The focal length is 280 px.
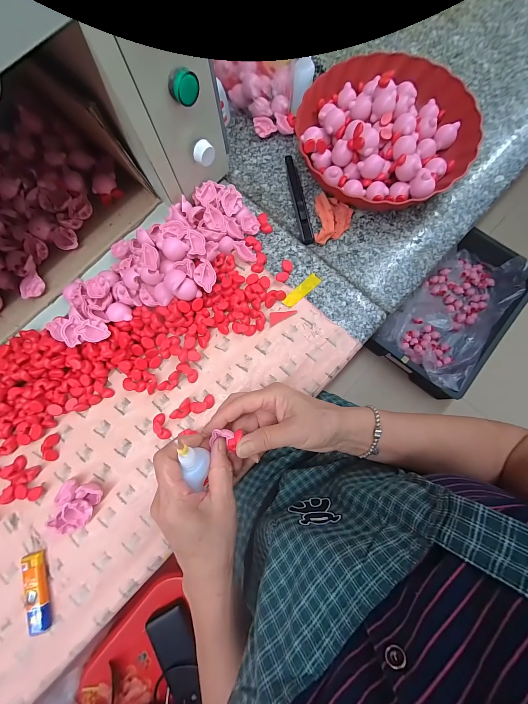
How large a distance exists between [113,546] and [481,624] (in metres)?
0.353

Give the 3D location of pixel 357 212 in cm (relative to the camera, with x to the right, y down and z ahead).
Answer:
(14.0, -20.9, 41.8)

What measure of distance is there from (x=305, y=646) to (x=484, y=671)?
4.29 inches

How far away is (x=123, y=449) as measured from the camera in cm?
34.5

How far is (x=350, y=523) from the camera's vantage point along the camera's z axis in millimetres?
253

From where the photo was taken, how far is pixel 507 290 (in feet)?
3.575

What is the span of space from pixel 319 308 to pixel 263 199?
0.198 metres

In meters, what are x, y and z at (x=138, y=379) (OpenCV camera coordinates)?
(-0.157, 0.035, 0.349)

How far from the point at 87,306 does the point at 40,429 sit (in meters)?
0.165

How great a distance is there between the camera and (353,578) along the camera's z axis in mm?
198

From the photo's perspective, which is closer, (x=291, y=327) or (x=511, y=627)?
(x=511, y=627)

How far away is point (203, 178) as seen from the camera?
39.3 centimetres

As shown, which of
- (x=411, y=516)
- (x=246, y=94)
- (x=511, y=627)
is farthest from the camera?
(x=246, y=94)

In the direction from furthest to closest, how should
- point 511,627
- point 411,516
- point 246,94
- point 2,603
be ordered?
1. point 246,94
2. point 2,603
3. point 411,516
4. point 511,627

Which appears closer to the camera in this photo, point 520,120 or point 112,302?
point 112,302

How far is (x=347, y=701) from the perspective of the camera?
6.35 inches

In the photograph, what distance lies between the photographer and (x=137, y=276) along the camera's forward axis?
34.5cm

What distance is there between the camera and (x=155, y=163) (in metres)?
0.322

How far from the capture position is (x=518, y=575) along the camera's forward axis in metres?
0.150

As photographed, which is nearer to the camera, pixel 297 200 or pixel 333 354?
pixel 333 354

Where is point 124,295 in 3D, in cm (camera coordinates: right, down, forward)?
(-17.1, -6.9, 34.2)

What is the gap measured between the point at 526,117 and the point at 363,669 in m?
0.719

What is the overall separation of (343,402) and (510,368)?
120.6 cm
